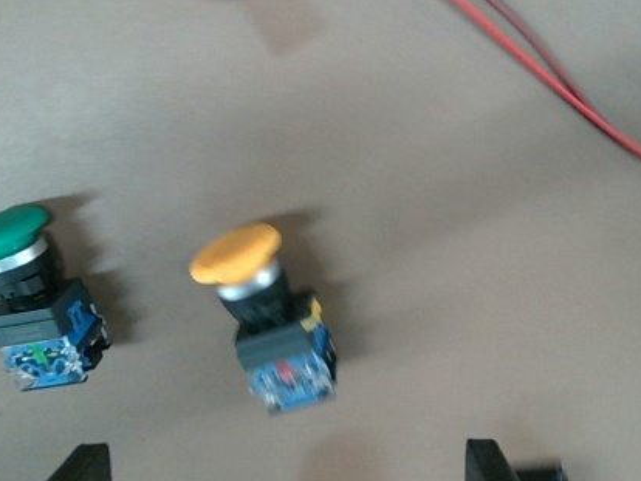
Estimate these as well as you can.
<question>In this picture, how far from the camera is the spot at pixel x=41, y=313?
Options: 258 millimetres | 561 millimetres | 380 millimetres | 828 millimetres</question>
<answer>258 millimetres</answer>
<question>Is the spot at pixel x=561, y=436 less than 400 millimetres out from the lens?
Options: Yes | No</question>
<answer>Yes</answer>
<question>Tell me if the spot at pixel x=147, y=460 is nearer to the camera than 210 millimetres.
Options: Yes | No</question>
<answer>No</answer>
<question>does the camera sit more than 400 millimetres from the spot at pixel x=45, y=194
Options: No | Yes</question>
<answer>No</answer>
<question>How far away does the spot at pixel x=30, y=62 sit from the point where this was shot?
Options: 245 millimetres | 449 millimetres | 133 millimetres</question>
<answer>245 millimetres</answer>
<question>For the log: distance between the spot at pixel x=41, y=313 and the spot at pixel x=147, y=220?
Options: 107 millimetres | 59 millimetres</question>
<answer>59 millimetres</answer>
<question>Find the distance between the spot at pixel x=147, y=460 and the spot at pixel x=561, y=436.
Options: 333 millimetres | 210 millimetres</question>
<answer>210 millimetres</answer>
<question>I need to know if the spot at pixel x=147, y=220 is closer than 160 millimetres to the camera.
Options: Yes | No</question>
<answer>No</answer>
